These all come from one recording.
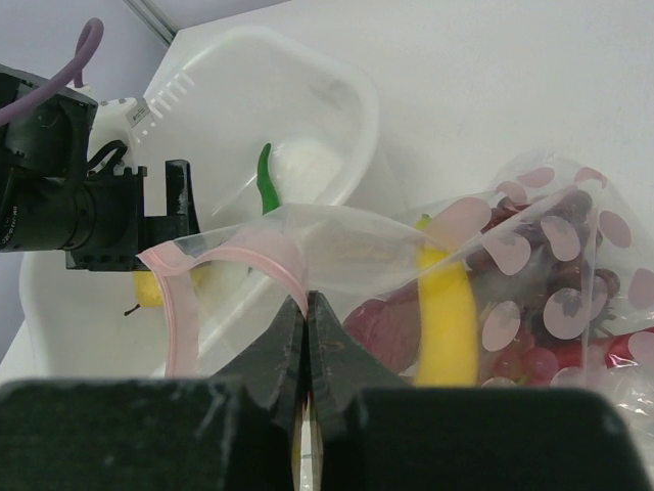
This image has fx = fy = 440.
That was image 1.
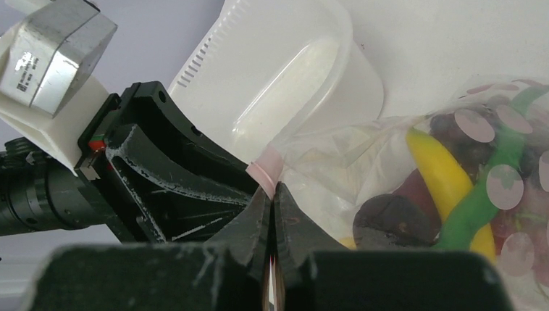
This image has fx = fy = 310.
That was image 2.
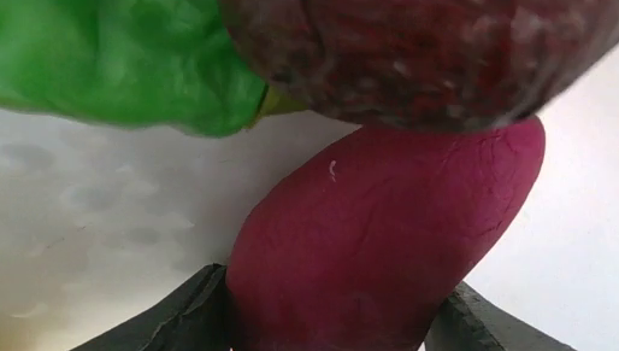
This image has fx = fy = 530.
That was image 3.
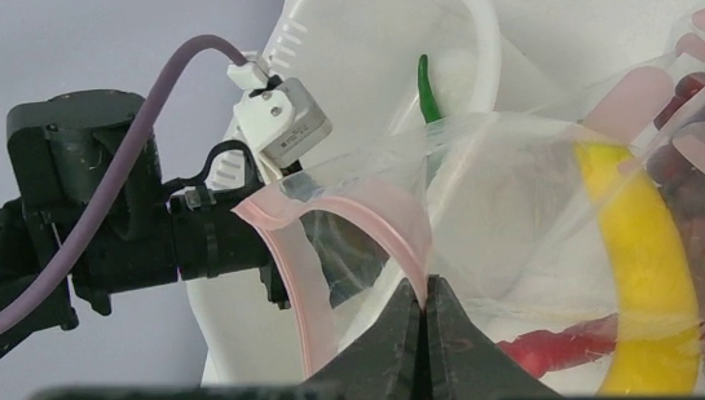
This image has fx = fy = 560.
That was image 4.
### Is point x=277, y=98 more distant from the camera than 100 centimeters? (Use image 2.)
No

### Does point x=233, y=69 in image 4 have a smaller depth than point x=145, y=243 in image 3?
No

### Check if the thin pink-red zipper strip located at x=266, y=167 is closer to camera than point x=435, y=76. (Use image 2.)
Yes

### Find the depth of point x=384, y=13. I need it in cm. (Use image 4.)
50.3 centimeters

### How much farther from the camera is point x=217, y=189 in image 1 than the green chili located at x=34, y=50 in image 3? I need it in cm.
46.2 centimeters

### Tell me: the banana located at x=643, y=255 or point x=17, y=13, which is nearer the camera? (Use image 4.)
The banana located at x=643, y=255

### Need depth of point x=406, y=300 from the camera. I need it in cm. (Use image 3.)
11.7 centimeters

